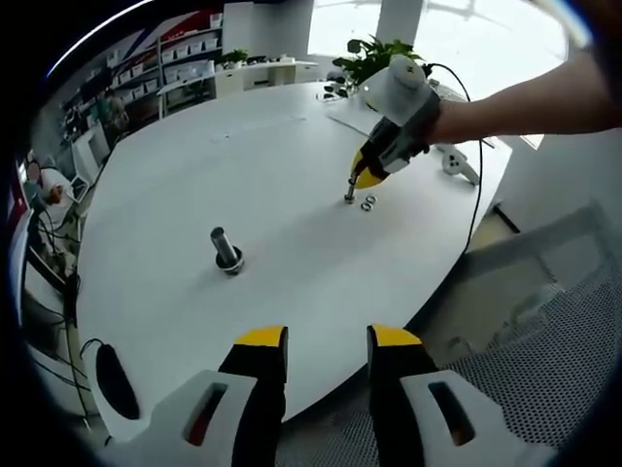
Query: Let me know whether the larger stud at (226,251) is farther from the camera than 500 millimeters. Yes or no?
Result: no
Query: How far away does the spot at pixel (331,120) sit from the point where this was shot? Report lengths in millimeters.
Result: I'd say 592 millimeters.
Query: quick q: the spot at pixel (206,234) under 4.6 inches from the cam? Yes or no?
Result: no
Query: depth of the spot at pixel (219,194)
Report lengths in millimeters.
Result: Estimated at 336 millimeters.
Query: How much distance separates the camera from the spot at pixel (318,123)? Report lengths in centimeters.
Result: About 56.7 centimeters from the camera.
